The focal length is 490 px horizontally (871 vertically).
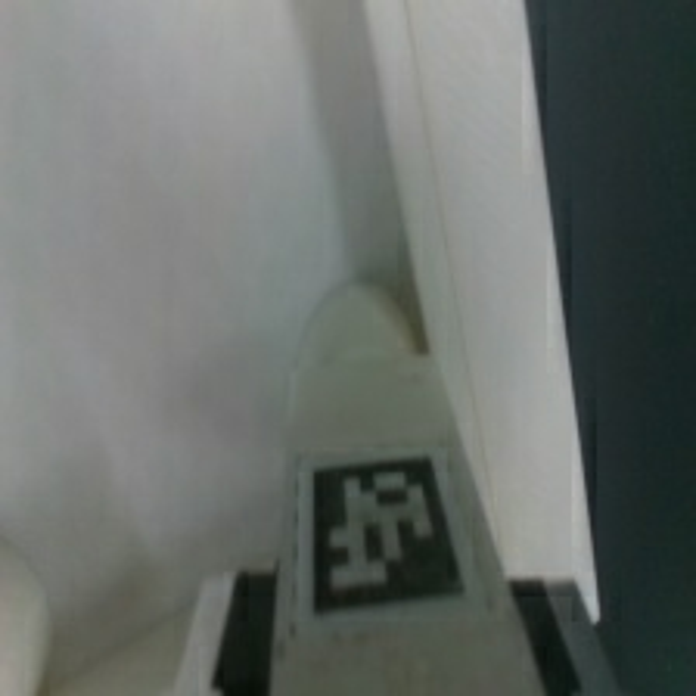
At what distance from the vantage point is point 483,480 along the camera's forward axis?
113 mm

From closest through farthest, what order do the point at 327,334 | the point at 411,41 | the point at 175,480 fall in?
the point at 411,41
the point at 327,334
the point at 175,480

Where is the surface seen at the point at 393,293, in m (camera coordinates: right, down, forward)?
(0.010, -0.007, 0.127)

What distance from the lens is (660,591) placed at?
0.15 m

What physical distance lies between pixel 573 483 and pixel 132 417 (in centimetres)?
11.2

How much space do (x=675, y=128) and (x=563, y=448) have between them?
0.06 m

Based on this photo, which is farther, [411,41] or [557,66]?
[557,66]

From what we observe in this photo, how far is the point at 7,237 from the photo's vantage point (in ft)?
0.40

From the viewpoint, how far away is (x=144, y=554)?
141 mm

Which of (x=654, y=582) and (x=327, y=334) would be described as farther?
(x=654, y=582)

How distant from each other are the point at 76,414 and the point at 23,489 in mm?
21

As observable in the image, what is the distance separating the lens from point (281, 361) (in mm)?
131

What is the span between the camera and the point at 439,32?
0.302 feet

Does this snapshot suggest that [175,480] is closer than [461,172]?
No

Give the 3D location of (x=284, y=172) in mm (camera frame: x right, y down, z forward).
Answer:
(-17, -24, 121)

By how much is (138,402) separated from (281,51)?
0.07 meters

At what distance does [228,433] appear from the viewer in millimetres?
135

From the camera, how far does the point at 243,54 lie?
115 mm

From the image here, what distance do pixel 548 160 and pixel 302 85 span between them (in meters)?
0.06

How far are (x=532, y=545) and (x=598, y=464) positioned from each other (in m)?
0.04

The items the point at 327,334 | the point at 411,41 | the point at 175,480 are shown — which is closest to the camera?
the point at 411,41

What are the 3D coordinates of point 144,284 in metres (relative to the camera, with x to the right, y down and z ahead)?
(-0.053, -0.008, 0.126)

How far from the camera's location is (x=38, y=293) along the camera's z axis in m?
0.12
